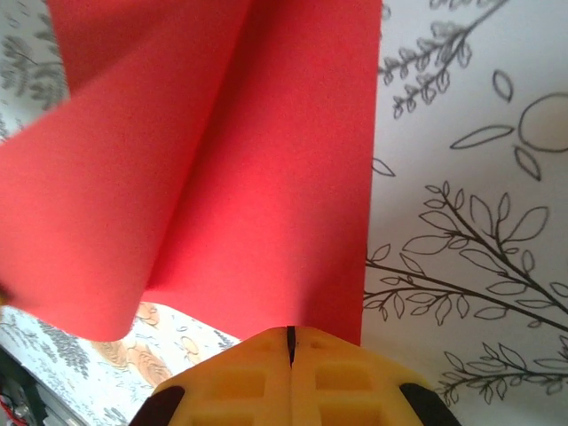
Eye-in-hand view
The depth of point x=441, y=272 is 70mm.
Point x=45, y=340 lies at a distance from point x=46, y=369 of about 47mm.
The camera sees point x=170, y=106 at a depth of 76mm.
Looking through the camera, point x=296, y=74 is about 69mm away.
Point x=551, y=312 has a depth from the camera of 61mm.
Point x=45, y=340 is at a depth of 239mm.
